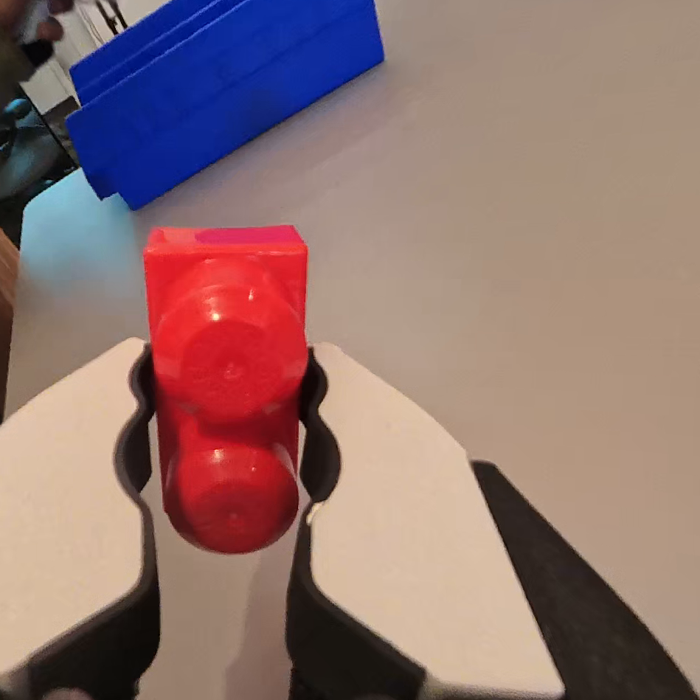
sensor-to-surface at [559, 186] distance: 35.0 cm
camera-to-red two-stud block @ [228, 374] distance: 9.9 cm
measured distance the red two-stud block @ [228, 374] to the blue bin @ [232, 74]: 48.0 cm
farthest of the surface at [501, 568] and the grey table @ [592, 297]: the grey table @ [592, 297]
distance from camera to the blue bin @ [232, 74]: 51.0 cm
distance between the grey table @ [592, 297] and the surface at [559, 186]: 8.8 cm
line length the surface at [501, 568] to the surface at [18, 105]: 312.6 cm
